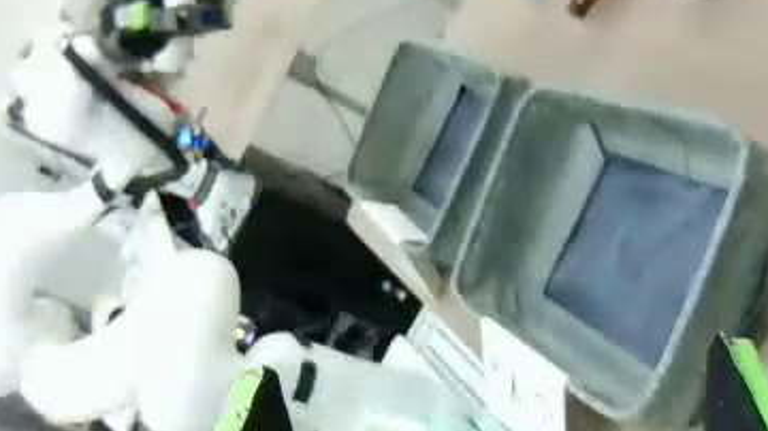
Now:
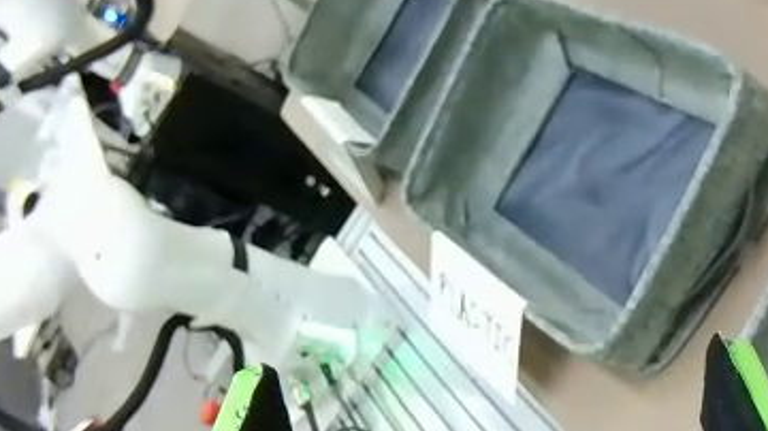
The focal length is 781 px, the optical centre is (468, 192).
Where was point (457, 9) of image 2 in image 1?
[495, 109]
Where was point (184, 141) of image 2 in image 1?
[262, 255]
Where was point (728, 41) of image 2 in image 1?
[748, 114]
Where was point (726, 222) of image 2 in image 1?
[750, 285]
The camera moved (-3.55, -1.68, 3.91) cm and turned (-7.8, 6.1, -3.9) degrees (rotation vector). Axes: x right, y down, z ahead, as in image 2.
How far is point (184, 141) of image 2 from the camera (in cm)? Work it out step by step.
In image 1: (262, 255)
Lens distortion: too large to triangulate
Depth ≈ 193.9 cm
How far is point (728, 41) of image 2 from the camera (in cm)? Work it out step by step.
In image 1: (748, 114)
Lens distortion: too large to triangulate
Depth ≈ 62.0 cm
